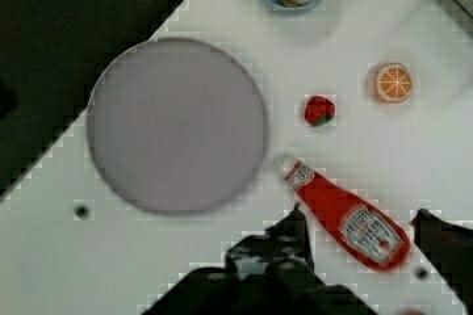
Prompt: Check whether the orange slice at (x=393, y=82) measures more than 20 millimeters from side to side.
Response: Yes

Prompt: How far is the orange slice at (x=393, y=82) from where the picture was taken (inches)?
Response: 22.9 inches.

